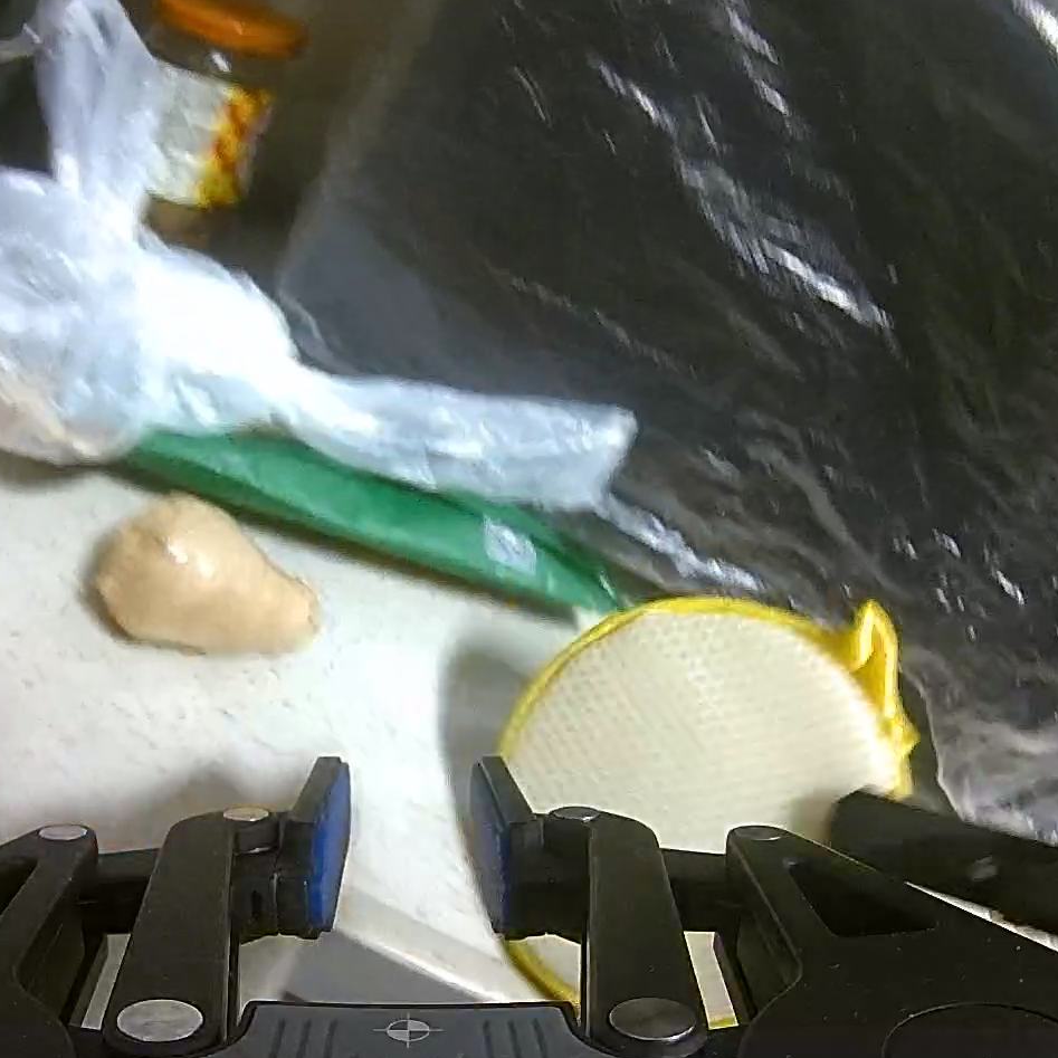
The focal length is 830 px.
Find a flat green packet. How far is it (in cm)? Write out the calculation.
Position in the image: (381, 507)
Endpoints: (373, 554), (396, 483)
Apparent size = sqrt((396 - 373)^2 + (554 - 483)^2) = 75 px
Real size ≈ 2.4 cm
Distance = focal length * real size / apparent size = 830 * 2.4 / 75 = 26.6 cm
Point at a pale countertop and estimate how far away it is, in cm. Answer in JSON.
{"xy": [11, 732], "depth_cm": 17.4}
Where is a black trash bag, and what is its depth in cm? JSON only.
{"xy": [849, 229], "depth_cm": 20.6}
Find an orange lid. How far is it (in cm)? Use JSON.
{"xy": [229, 21], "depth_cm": 27.6}
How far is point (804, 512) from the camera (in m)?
0.265
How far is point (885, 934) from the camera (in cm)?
6.4
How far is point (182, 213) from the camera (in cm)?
32.1
